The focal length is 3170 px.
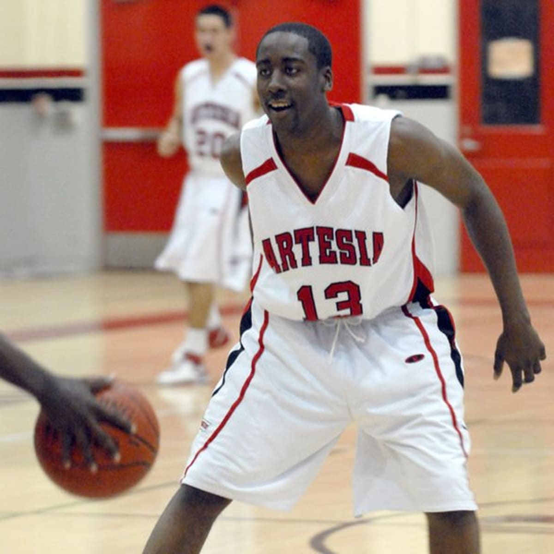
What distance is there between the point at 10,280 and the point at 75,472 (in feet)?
73.2

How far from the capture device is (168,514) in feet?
26.6

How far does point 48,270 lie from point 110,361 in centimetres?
1214

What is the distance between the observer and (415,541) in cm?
1026

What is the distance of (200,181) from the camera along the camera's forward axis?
18.1m

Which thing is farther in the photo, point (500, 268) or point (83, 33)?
point (83, 33)

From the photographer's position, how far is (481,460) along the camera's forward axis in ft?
42.2

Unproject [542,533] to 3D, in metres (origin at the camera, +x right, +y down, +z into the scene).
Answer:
(0.87, 0.84, 10.34)

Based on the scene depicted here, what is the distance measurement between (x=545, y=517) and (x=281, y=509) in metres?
2.83

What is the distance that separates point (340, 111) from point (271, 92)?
0.37 metres

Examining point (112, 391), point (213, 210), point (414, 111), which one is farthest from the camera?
point (414, 111)

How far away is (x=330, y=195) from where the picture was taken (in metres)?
8.16

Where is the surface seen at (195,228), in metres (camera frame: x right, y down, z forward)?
(-0.46, -0.28, 17.98)

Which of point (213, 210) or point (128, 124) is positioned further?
point (128, 124)

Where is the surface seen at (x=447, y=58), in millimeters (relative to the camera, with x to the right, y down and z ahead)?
(1518, -1941, 28187)

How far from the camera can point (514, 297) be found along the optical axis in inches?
326

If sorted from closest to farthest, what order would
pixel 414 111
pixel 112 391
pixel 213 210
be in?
pixel 112 391
pixel 213 210
pixel 414 111

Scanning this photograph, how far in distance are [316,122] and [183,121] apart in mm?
10314

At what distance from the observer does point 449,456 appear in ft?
25.9

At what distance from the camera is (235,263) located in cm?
1802

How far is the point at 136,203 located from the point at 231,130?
12.8 m

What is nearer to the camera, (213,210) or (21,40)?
(213,210)

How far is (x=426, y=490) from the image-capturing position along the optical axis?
7.84m
